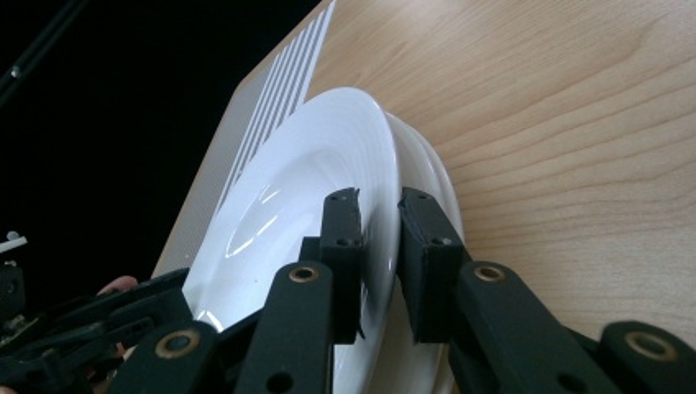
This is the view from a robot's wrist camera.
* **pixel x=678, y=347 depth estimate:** 5.2 cm
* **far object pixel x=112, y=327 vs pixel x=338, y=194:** pixel x=112, y=327
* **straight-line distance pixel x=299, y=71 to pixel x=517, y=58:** 31.2 cm
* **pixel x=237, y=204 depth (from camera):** 23.3 cm
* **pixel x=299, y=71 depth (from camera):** 44.0 cm
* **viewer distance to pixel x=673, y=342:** 5.3 cm
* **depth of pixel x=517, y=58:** 17.7 cm
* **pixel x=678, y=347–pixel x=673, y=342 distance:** 0.1 cm
